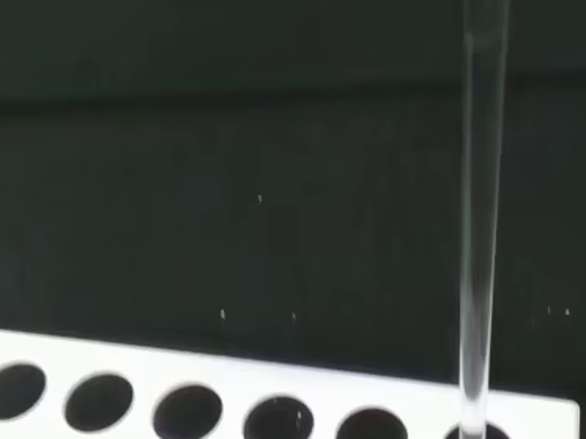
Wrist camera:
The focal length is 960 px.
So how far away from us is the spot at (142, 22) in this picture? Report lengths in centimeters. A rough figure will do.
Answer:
55
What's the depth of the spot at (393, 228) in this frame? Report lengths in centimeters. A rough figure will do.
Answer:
44
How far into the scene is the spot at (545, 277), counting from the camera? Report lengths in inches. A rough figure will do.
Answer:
16
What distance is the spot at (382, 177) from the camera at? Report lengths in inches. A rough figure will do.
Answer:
18
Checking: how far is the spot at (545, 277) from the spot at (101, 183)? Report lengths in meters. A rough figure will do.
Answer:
0.22
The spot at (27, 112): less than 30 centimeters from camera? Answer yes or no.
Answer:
no
